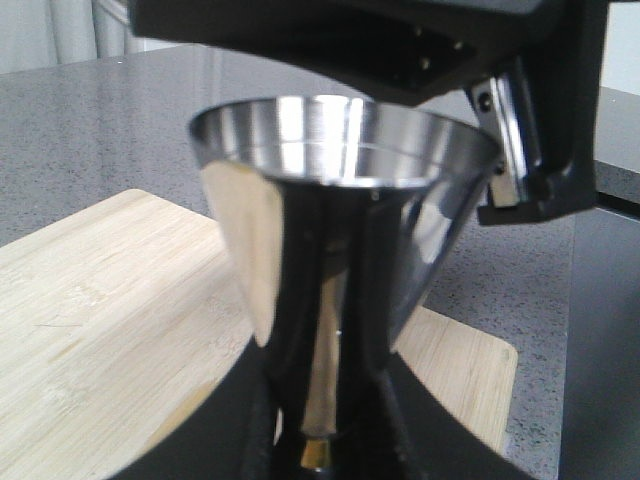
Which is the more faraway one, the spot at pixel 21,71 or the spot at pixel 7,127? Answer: The spot at pixel 21,71
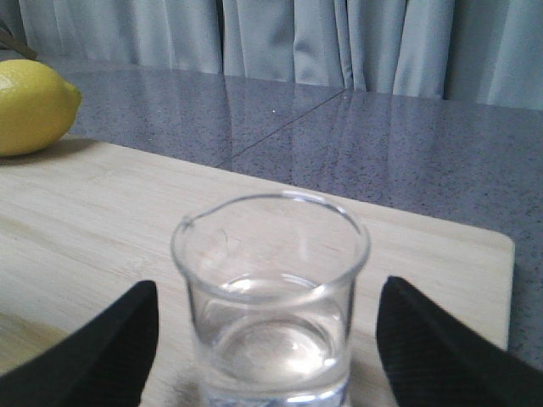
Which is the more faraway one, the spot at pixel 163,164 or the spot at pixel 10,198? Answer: The spot at pixel 163,164
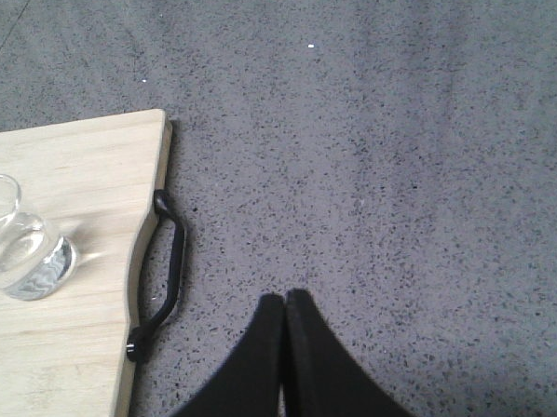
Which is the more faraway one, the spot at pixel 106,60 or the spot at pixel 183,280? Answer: The spot at pixel 106,60
